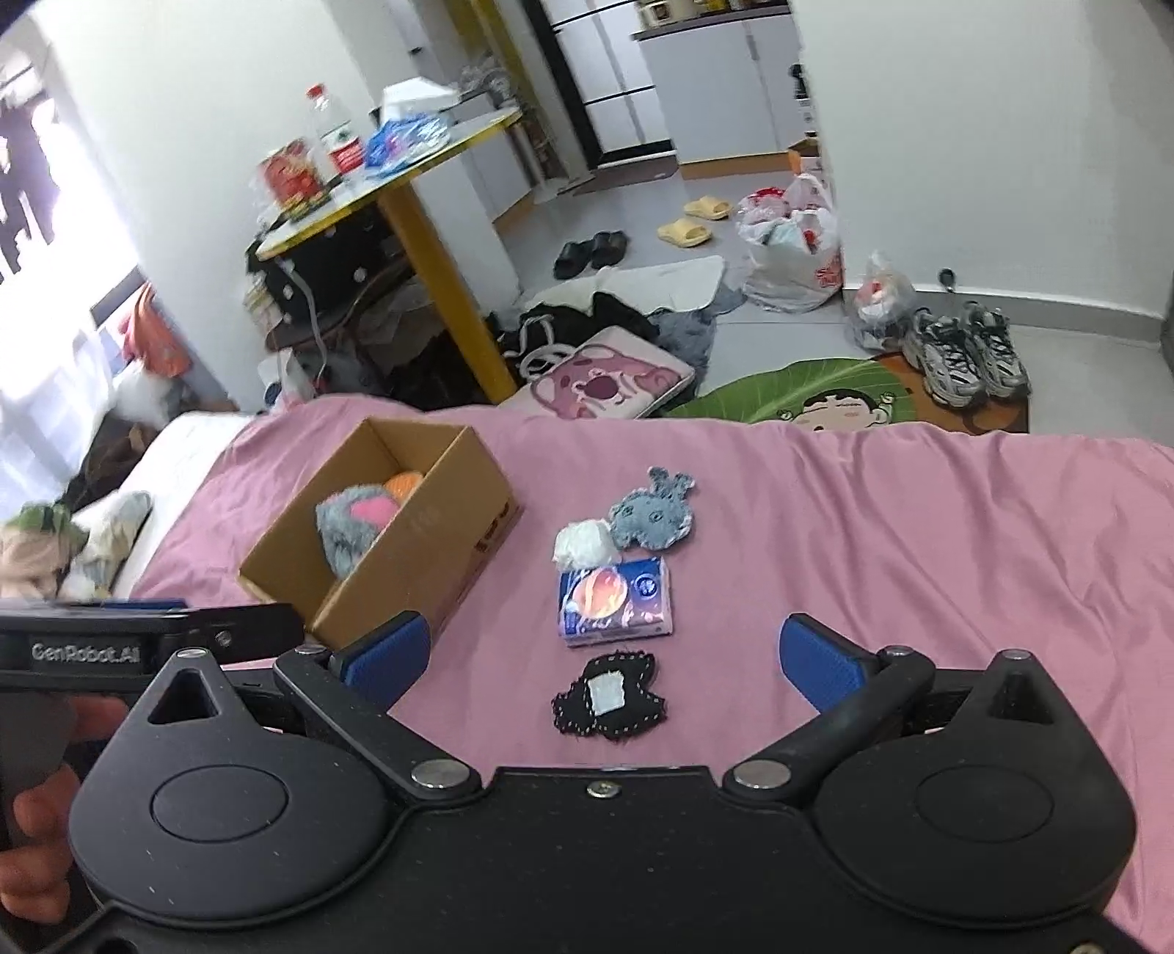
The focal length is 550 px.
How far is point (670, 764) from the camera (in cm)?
27.9
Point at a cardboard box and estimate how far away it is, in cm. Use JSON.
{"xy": [430, 555], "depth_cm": 38.3}
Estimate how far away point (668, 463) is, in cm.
43.4
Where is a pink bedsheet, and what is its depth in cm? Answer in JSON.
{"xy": [960, 548], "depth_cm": 28.9}
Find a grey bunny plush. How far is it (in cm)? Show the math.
Location: (654, 518)
Edges: (613, 507), (692, 511)
Size in pixels = √((692 − 613)² + (511 − 507)²) = 79 px
Actual size ≈ 6.0 cm
Depth = focal length × actual size ÷ size in pixels = 550 × 6.0 ÷ 79 = 41.8 cm
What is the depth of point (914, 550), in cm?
30.2
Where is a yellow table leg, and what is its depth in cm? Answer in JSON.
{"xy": [401, 207], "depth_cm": 90.1}
